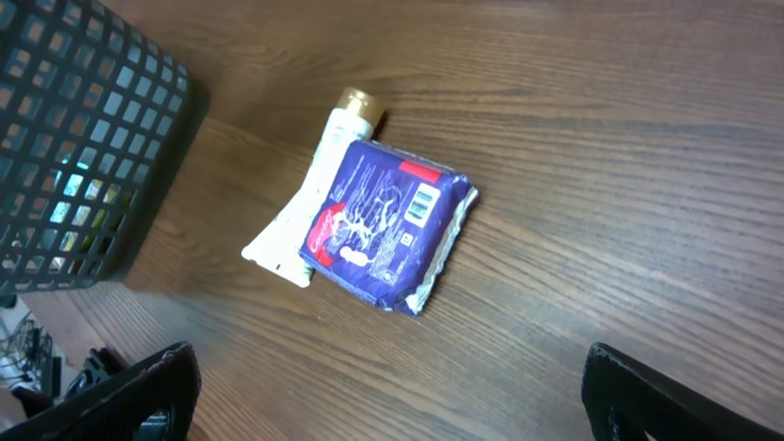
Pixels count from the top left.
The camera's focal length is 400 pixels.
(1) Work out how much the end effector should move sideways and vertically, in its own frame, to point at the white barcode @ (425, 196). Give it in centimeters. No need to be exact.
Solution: right by 3 centimeters, down by 5 centimeters
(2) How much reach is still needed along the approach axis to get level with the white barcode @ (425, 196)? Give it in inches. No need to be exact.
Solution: around 9 inches
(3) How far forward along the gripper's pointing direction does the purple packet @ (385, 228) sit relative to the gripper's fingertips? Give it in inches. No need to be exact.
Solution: around 9 inches
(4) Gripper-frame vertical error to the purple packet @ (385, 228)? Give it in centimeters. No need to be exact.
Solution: down by 8 centimeters
